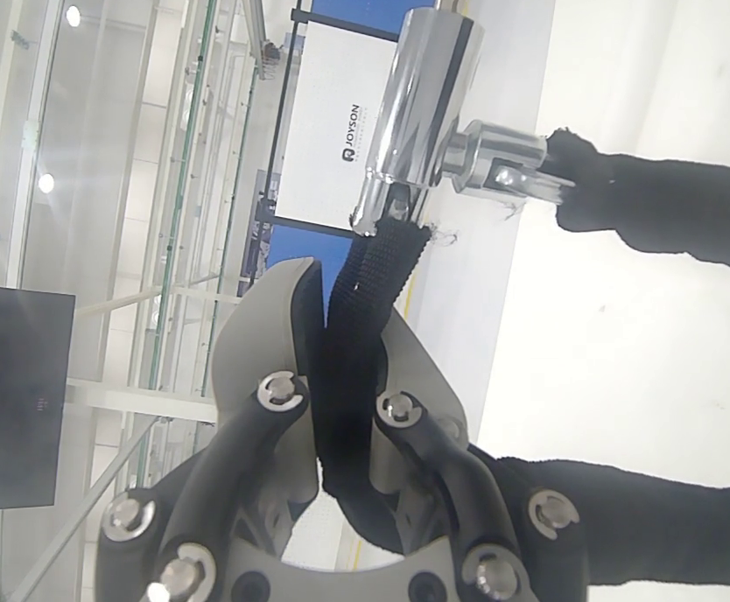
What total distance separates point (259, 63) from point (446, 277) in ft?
18.787

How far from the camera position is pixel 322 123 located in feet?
9.508

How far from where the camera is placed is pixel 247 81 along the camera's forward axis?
20.953 ft

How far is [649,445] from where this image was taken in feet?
1.041

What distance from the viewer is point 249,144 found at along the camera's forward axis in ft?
21.461

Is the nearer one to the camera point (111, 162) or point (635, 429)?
point (635, 429)

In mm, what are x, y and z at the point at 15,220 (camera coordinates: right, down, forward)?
(-3313, -769, 3701)

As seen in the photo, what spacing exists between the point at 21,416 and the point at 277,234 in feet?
7.499

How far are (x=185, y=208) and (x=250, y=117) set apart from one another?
182.6 cm

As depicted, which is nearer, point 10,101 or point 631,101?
point 631,101

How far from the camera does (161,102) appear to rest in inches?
216.60

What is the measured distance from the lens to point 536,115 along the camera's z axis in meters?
1.820

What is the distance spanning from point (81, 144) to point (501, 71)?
14.964 ft

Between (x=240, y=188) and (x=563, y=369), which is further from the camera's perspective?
(x=240, y=188)

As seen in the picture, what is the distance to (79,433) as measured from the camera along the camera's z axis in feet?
15.465

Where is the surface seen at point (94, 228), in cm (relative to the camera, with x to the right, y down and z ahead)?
(-324.7, -87.0, 482.2)

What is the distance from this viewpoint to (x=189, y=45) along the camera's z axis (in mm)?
5454
